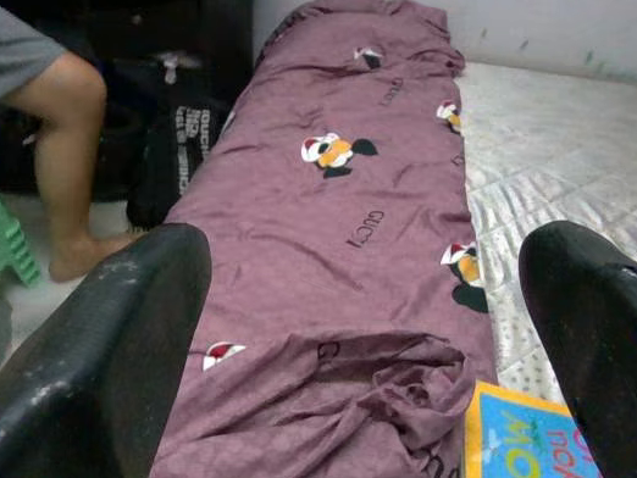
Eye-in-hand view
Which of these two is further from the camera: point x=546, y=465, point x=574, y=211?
Point x=574, y=211
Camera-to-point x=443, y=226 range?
Roughly 680 mm
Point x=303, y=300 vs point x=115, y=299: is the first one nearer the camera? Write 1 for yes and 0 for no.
0
